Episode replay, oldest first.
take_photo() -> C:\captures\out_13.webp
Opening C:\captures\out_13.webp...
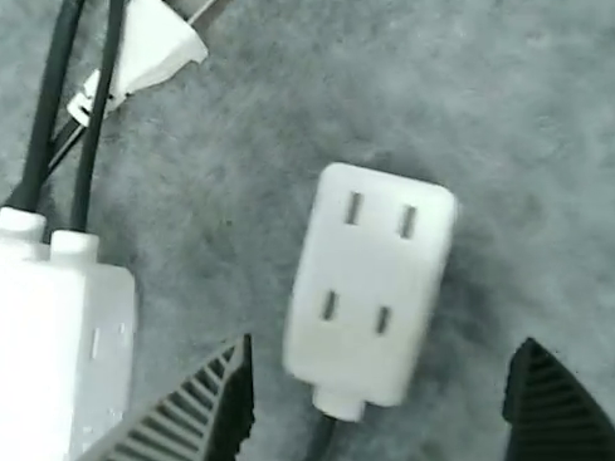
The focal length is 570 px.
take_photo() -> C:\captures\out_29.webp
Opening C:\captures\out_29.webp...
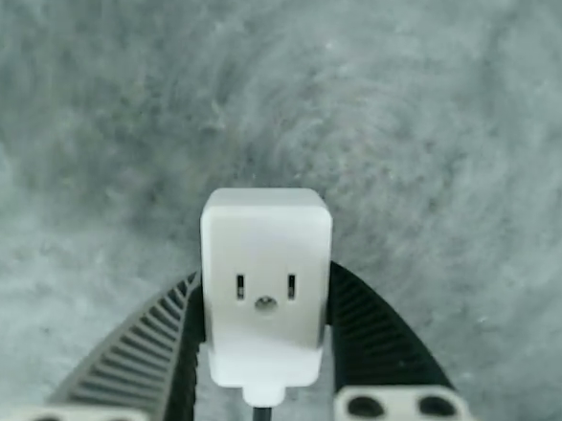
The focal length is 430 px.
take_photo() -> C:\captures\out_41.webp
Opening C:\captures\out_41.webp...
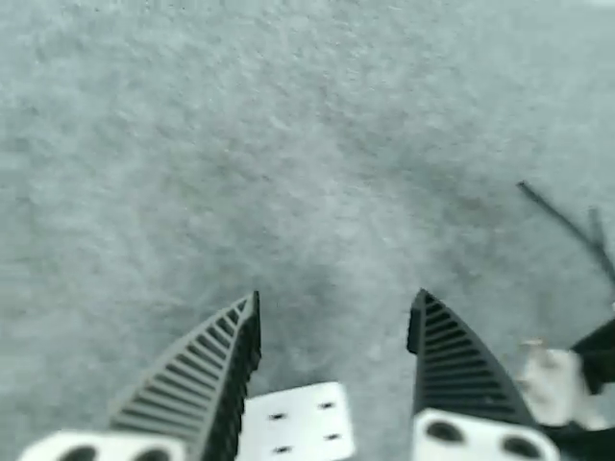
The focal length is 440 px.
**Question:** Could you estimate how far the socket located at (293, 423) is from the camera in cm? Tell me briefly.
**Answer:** 17 cm.

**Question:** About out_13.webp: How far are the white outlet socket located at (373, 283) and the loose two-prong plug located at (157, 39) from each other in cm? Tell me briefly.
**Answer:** Estimated: 9 cm.

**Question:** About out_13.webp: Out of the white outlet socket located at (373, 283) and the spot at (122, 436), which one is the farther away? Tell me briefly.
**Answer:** The white outlet socket located at (373, 283) is farther.

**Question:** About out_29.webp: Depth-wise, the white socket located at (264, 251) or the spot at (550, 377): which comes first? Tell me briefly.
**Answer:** It's the white socket located at (264, 251).

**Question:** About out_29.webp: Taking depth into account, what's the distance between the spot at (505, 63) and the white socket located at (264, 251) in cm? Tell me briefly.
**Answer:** Looks like 7 cm.

